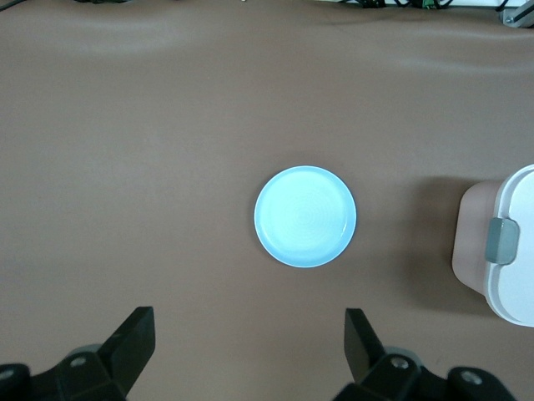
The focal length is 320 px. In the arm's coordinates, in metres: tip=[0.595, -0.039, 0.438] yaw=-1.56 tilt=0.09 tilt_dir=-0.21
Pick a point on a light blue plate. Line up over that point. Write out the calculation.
Light blue plate: at (304, 212)
Going straight down, the gripper lands at: (260, 237)
Error right in the picture ≈ 0.083 m
Error up in the picture ≈ 0.044 m
Picture right, in the arm's axes = (cos(yaw), sin(yaw)) = (cos(-1.56), sin(-1.56)) = (0.011, -1.000)
Picture up, in the arm's axes = (-sin(yaw), cos(yaw)) = (1.000, 0.011)
Move = error right * picture right + error up * picture up = 0.083 * (0.011, -1.000) + 0.044 * (1.000, 0.011) = (0.045, -0.083) m
Goal = tip + move = (0.595, -0.039) + (0.045, -0.083) = (0.640, -0.122) m
Distance to move = sqrt(0.045^2 + (-0.083)^2) = 0.094 m
Already lined up (within 0.02 m)? 0.094 >= 0.02, so no
